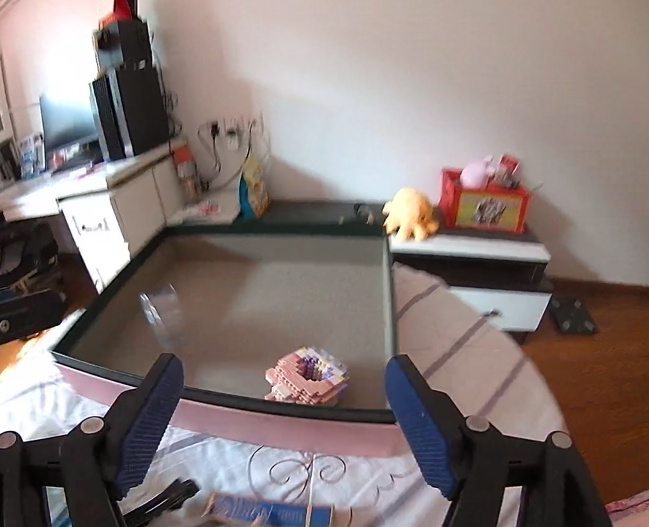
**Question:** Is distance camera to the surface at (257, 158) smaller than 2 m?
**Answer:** Yes.

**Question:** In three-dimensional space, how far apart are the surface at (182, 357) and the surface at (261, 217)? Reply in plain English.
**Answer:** The direct distance between the surface at (182, 357) and the surface at (261, 217) works out to 1.05 m.

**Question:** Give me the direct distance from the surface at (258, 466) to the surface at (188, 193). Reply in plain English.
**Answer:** Taking depth into account, the surface at (258, 466) and the surface at (188, 193) are 1.34 m apart.

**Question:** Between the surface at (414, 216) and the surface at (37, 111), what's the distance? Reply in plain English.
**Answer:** The estimated distance from the surface at (37, 111) to the surface at (414, 216) is 2.21 m.

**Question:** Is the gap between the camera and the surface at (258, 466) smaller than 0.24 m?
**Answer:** Yes.

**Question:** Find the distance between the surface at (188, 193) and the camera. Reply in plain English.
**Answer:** From the viewpoint of this photo, the surface at (188, 193) is 1.33 m away.

